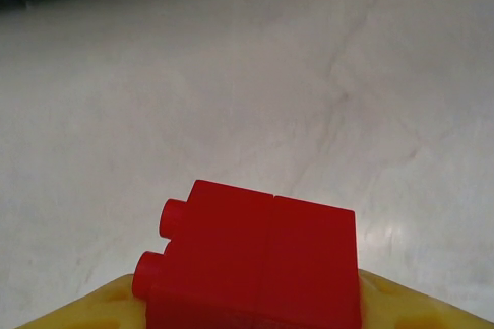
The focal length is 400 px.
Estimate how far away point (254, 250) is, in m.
0.082
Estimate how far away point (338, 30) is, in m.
0.217
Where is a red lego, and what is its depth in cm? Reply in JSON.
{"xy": [250, 291], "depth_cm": 7.4}
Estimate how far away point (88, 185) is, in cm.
21.1
